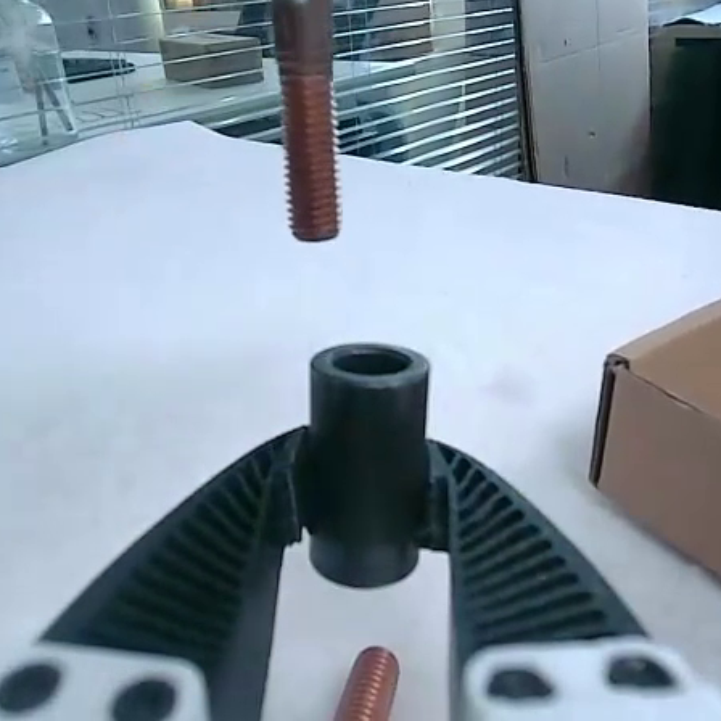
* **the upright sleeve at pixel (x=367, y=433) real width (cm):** 2.1
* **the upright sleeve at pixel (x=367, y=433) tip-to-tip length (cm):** 4.1
